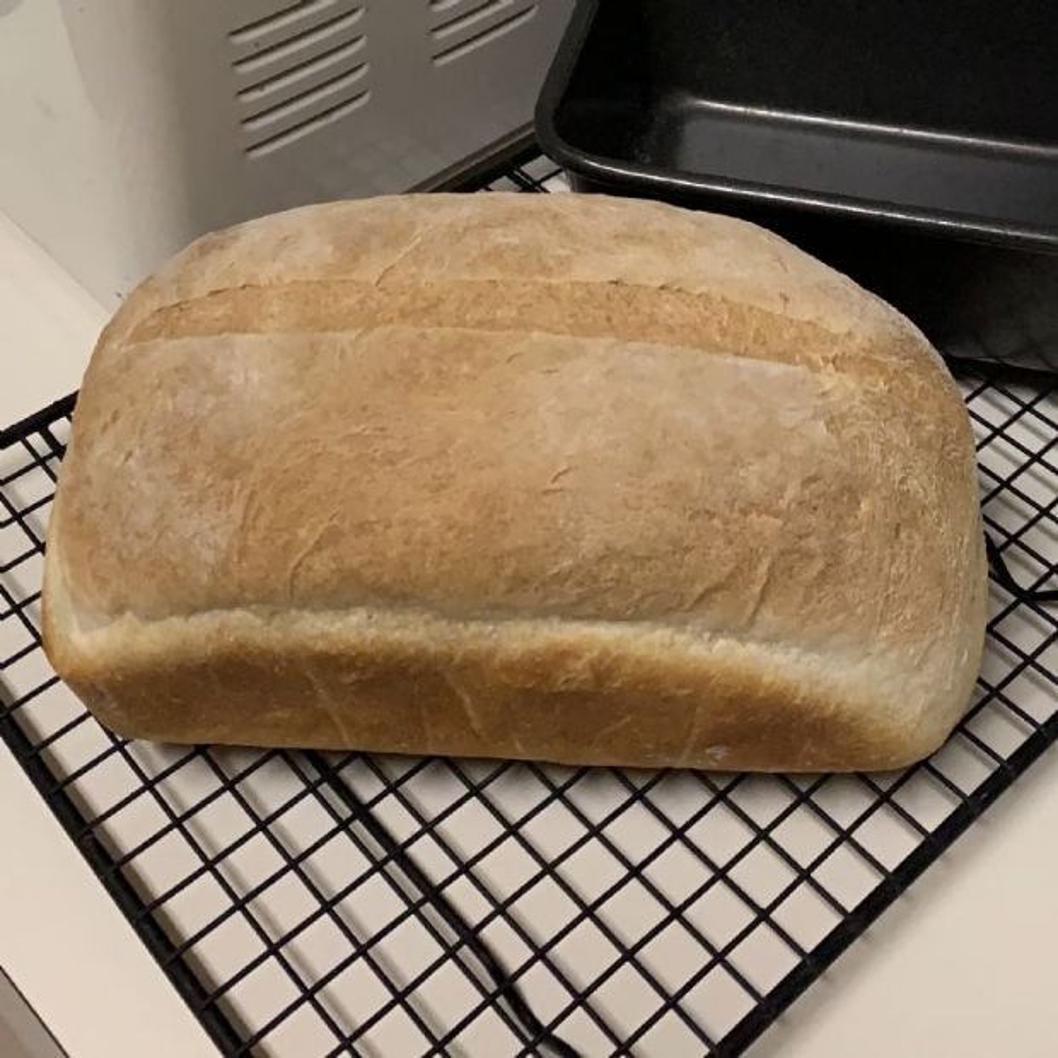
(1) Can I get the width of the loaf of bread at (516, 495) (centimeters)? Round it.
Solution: About 14 centimeters, judging by the image.
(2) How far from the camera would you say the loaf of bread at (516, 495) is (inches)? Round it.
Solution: Maybe 20 inches.
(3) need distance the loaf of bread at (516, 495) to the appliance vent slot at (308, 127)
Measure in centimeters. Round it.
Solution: Looks like 18 centimeters.
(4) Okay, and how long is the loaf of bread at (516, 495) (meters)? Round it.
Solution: Best guess, 0.23 meters.
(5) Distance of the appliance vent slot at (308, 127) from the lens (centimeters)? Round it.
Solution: Maybe 62 centimeters.
